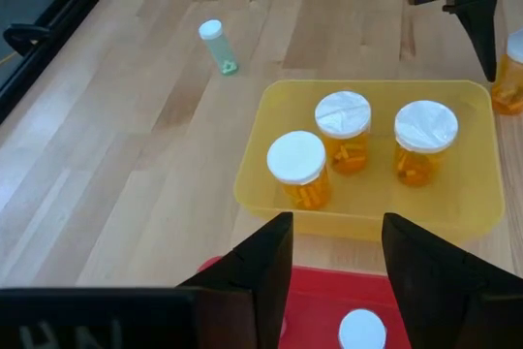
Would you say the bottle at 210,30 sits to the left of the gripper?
yes

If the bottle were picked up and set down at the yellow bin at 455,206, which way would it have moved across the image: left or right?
right

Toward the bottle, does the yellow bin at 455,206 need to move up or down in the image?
up

